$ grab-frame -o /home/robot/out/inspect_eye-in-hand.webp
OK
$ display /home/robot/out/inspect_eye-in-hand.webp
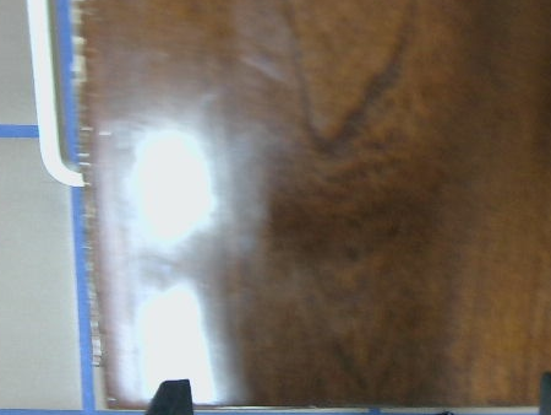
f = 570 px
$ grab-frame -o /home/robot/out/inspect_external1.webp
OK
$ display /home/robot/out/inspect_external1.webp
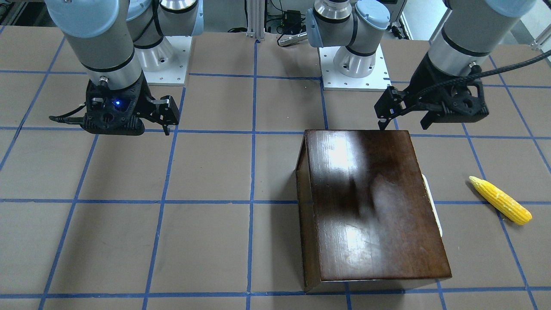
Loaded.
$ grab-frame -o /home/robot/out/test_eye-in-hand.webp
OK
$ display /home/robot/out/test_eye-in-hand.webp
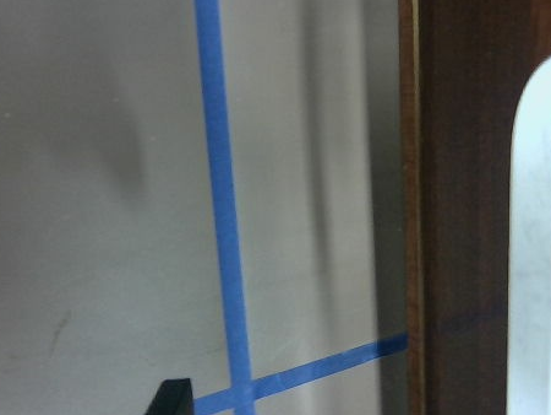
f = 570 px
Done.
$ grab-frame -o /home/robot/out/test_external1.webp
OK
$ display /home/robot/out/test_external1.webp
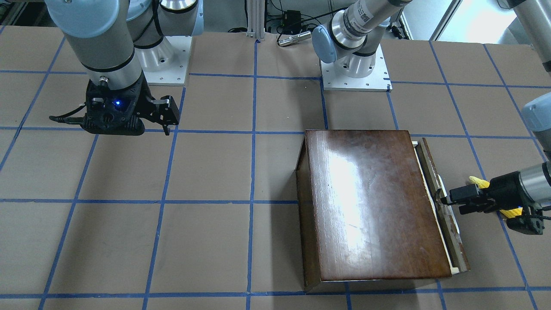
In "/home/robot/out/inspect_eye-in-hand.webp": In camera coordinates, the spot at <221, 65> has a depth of 22.9 cm.
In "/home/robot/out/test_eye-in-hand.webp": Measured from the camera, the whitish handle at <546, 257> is 11.7 cm away.
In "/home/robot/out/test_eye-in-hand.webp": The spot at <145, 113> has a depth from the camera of 22.5 cm.
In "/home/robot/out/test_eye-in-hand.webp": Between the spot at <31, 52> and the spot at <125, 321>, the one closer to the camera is the spot at <31, 52>.
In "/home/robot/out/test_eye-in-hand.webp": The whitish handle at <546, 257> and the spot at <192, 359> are 17.4 cm apart.
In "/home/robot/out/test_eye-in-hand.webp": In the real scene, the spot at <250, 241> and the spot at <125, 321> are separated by 6.1 cm, point to point.
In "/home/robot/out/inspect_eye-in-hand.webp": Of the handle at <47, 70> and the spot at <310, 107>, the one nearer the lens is the spot at <310, 107>.
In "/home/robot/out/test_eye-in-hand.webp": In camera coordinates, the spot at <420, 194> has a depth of 26.9 cm.
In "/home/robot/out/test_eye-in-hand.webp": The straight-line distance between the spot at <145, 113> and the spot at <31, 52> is 4.4 cm.
